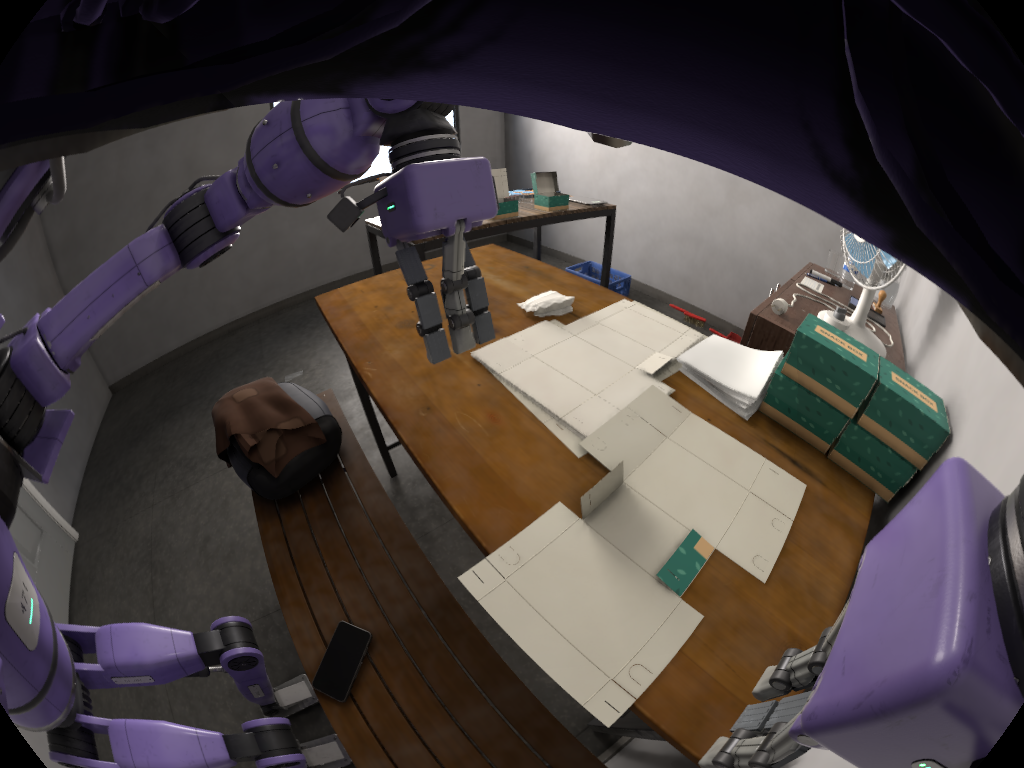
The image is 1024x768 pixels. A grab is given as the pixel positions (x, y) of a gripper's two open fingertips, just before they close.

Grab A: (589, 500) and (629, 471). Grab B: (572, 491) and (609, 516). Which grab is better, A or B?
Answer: B

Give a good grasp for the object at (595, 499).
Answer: [[580, 494], [618, 497]]

